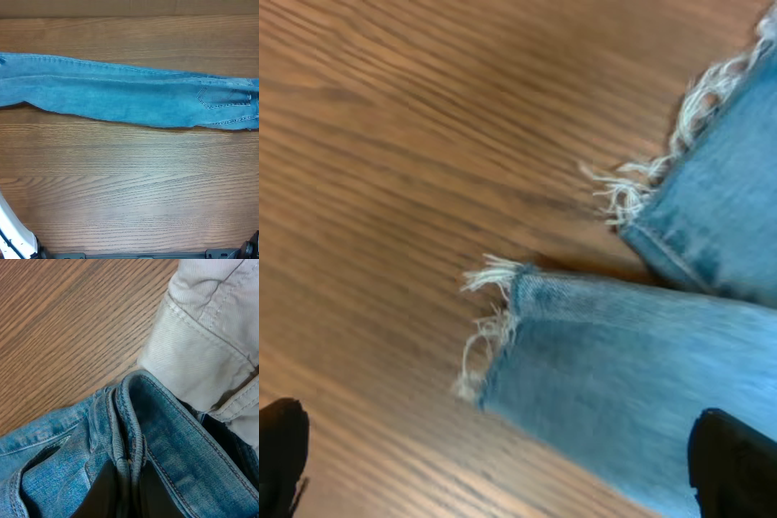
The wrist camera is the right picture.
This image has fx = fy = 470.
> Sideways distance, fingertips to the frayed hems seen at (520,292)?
Right: 0.8 cm
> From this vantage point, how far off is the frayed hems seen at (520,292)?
Approximately 19.2 cm
